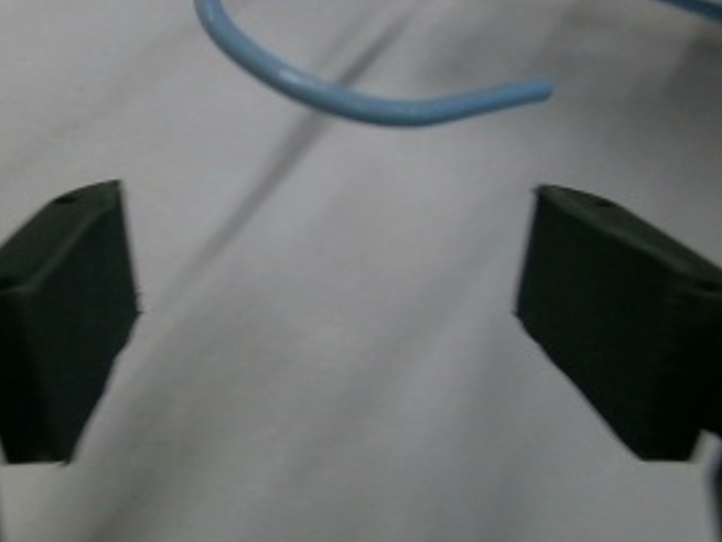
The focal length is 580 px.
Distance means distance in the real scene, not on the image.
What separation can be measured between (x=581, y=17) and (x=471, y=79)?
5.1cm

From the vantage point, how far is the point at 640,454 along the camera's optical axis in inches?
3.46

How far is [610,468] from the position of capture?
0.465 feet

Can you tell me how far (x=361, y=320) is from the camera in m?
0.140

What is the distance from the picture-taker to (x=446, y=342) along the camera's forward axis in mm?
144

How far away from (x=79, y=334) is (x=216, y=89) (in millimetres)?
98

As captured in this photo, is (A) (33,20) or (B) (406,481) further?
(A) (33,20)

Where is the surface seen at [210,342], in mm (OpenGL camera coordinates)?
(-34, -16, -129)

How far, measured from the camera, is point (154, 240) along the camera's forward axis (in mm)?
135

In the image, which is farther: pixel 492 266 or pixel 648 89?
pixel 648 89

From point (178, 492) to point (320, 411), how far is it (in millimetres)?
35

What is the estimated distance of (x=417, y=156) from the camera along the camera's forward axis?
0.162 m

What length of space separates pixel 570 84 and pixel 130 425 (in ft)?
0.522

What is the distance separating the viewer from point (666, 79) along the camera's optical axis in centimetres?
19.7

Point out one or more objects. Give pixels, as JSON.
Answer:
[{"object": "hook", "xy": [358, 97]}]

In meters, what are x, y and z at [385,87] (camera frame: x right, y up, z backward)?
(0.006, 0.053, -0.169)

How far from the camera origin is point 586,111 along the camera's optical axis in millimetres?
184

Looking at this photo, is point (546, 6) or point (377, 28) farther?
point (546, 6)
